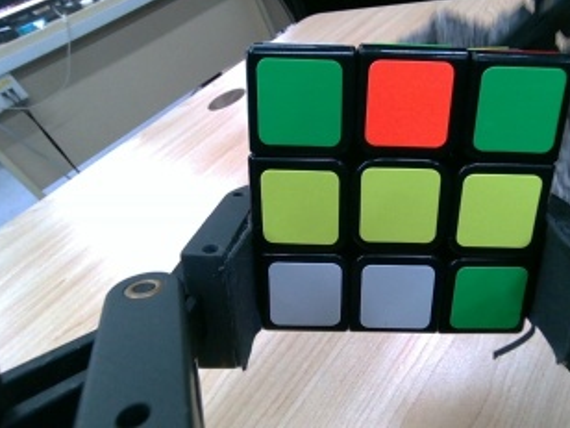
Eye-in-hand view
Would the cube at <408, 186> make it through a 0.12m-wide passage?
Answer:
yes
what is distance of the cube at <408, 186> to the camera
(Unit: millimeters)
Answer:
82mm
